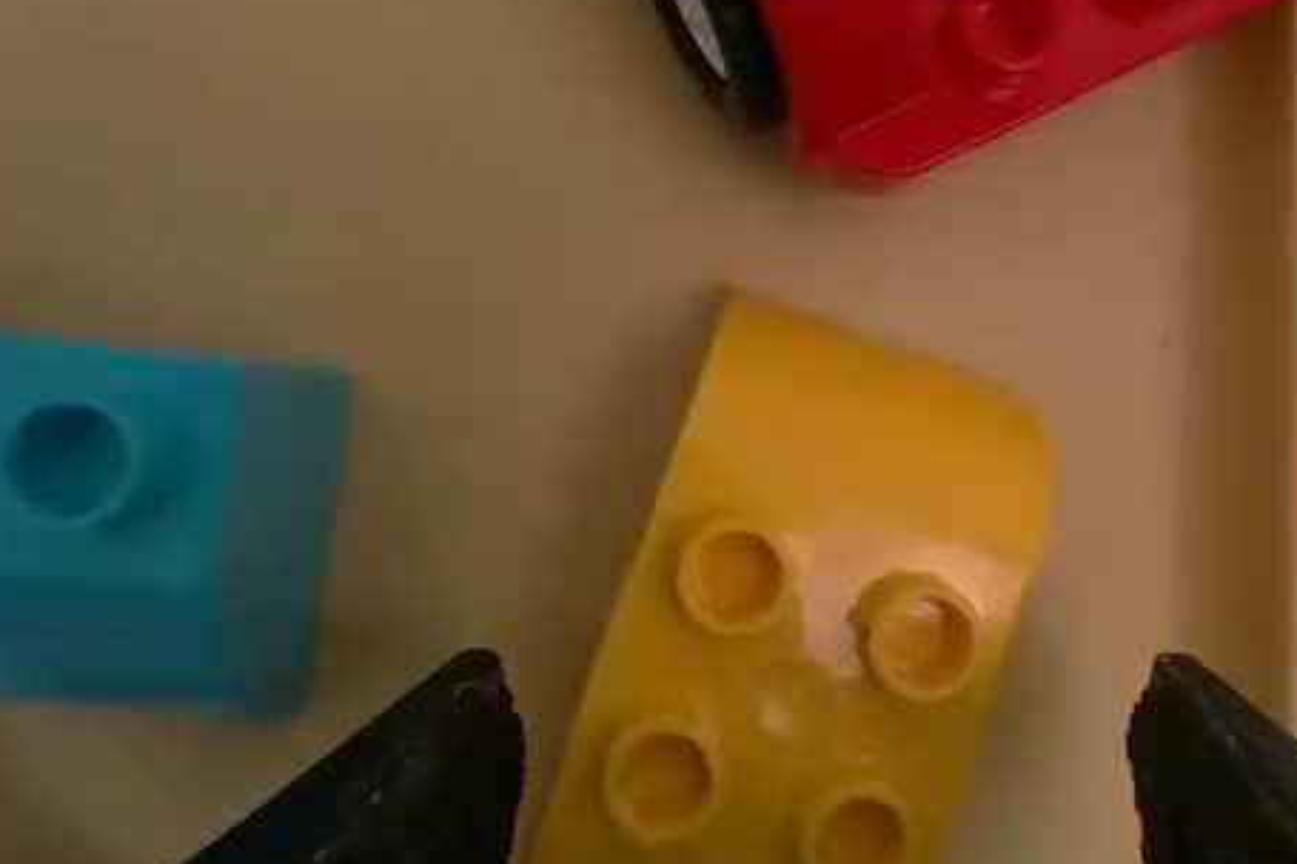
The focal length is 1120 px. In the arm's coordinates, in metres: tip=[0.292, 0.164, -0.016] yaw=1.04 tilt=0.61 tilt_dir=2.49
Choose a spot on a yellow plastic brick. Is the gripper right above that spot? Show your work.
Yellow plastic brick: at (793, 691)
Where the gripper would land: (822, 717)
Gap right in the image ≈ -0.003 m
Gap up in the image ≈ 0.003 m
Image right, in the arm's axes = (cos(yaw), sin(yaw)) = (cos(1.04), sin(1.04)) = (0.506, 0.862)
Image up, in the arm's axes = (-sin(yaw), cos(yaw)) = (-0.862, 0.506)
Move = gap right * image right + gap up * image up = -0.003 * (0.506, 0.862) + 0.003 * (-0.862, 0.506) = (-0.004, -0.001) m
Goal = tip + move = (0.292, 0.164) + (-0.004, -0.001) = (0.288, 0.163) m
Distance to move = sqrt((-0.004)^2 + (-0.001)^2) = 0.004 m
Lined up (within 0.02 m)? 0.004 < 0.02, so yes
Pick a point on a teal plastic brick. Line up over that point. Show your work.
Teal plastic brick: at (121, 517)
Where the gripper would land: (822, 717)
Gap right in the image ≈ -0.050 m
Gap up in the image ≈ 0.017 m
Image right, in the arm's axes = (cos(yaw), sin(yaw)) = (cos(1.04), sin(1.04)) = (0.506, 0.862)
Image up, in the arm's axes = (-sin(yaw), cos(yaw)) = (-0.862, 0.506)
Move = gap right * image right + gap up * image up = -0.050 * (0.506, 0.862) + 0.017 * (-0.862, 0.506) = (-0.040, -0.034) m
Goal = tip + move = (0.292, 0.164) + (-0.040, -0.034) = (0.252, 0.130) m
Distance to move = sqrt((-0.040)^2 + (-0.034)^2) = 0.052 m
Lined up before moving (within 0.02 m)? 0.052 >= 0.02, so no
